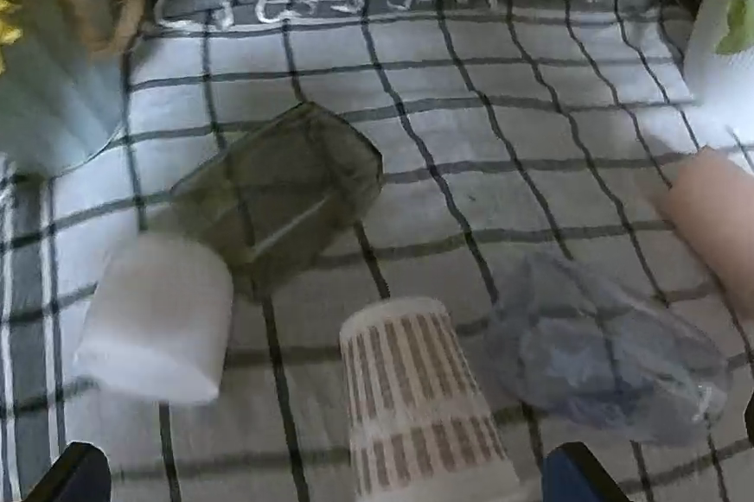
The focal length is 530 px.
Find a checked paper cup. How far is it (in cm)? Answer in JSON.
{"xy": [430, 460], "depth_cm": 18.8}
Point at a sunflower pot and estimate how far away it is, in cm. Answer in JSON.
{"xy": [60, 90], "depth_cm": 25.7}
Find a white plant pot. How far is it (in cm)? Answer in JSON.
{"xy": [752, 90], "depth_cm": 31.2}
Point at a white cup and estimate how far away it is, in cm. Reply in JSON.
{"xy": [156, 327], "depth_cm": 21.2}
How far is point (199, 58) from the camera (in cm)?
36.5
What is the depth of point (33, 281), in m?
0.288
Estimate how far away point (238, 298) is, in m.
0.285
